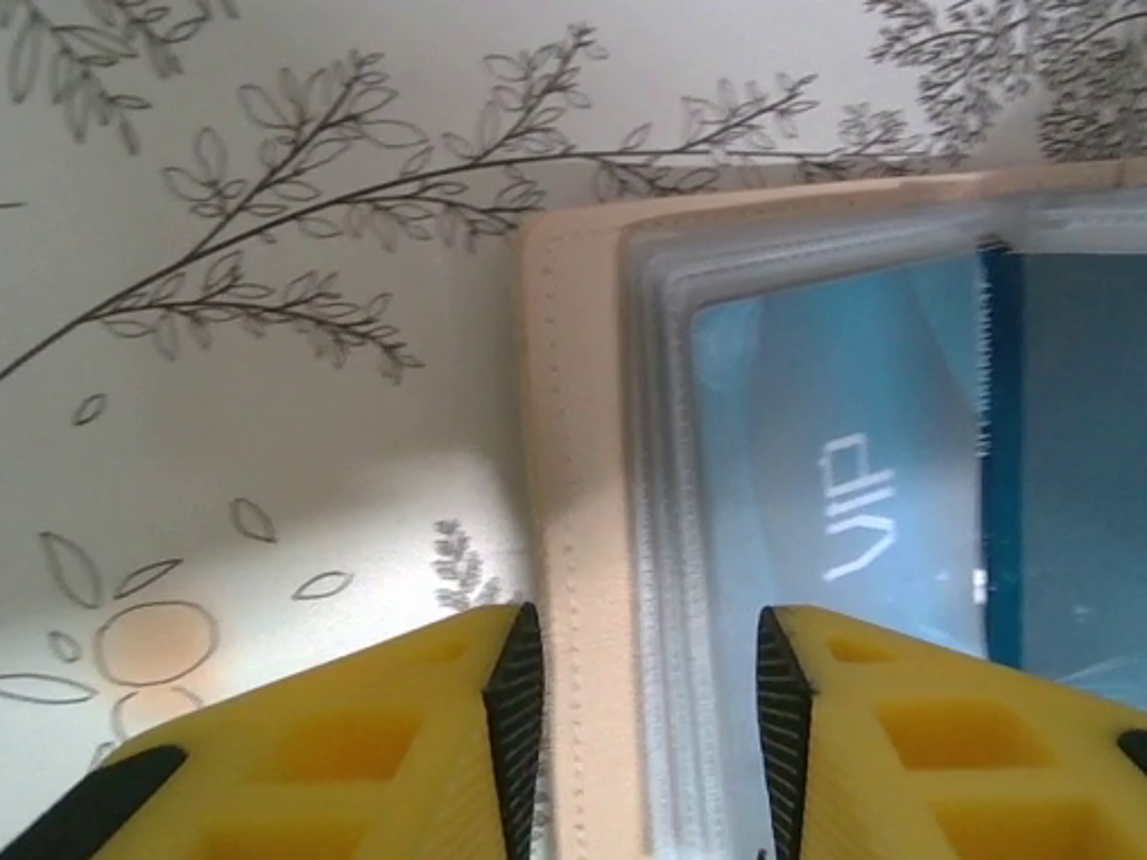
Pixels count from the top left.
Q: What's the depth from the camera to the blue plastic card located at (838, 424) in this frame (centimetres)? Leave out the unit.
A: 12.0
